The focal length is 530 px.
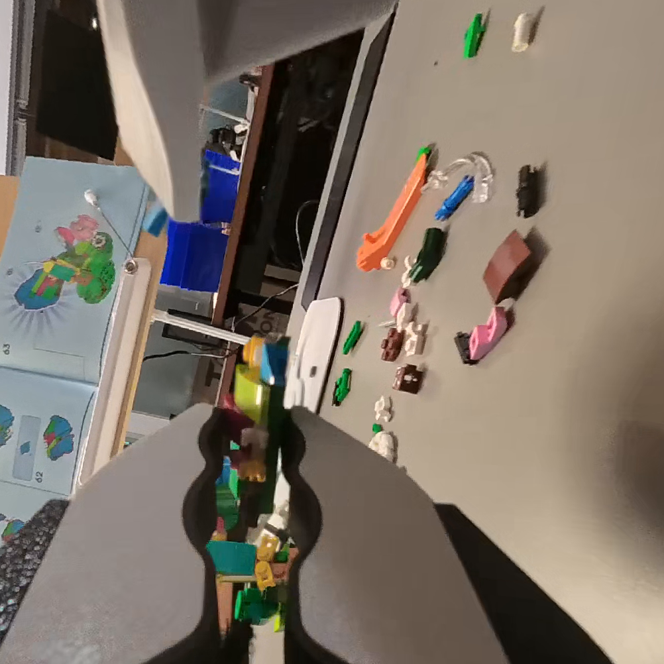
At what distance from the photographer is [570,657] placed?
0.220 feet

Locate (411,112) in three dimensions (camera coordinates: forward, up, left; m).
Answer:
(0.370, 0.121, -0.041)

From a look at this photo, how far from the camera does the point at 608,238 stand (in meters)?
0.14

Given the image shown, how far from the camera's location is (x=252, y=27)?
11.4cm

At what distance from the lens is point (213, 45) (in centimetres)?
11.2

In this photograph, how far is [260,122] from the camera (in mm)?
1691

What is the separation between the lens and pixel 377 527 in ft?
0.28

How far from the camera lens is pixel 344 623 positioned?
0.07m

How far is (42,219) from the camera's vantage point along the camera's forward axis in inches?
18.67

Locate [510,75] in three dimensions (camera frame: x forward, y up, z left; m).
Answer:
(0.234, 0.087, -0.060)

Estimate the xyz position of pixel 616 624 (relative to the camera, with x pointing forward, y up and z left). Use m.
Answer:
(0.100, -0.056, -0.052)

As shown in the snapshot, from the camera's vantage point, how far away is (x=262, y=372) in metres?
0.12
